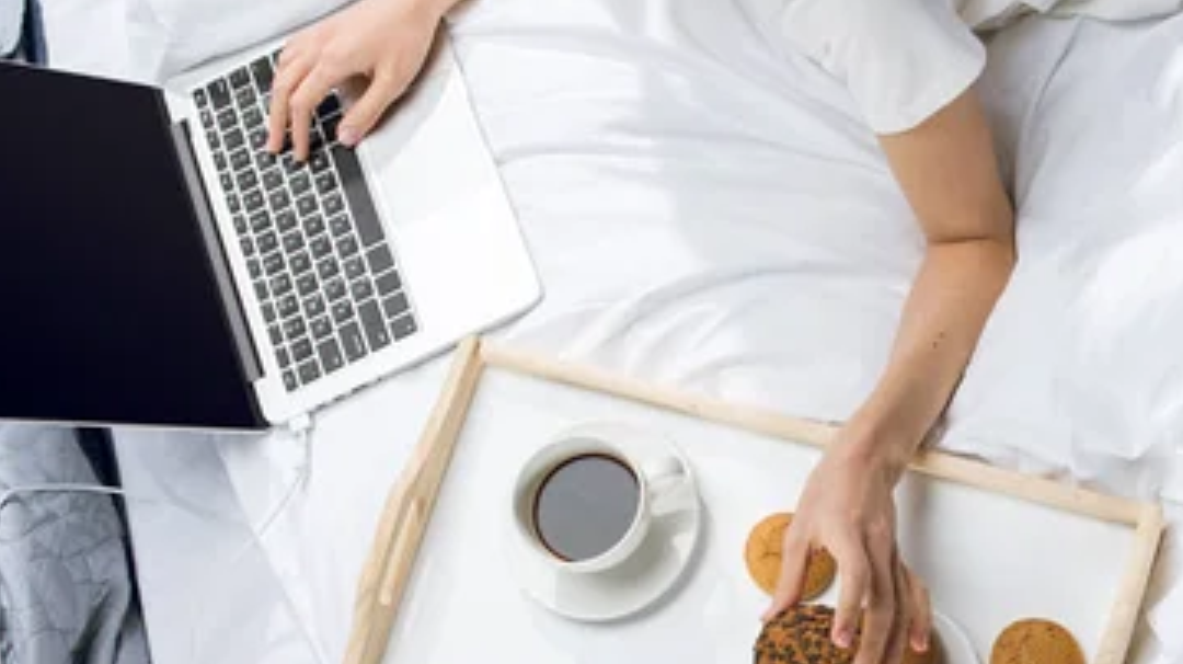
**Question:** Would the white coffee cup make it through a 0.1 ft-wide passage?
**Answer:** No.

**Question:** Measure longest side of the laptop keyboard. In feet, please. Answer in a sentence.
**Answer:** Taking its longest dimension, the laptop keyboard measures about 0.8 ft.

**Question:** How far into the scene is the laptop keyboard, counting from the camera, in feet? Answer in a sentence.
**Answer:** Along the camera's viewing axis, the laptop keyboard is 6.1 ft out.

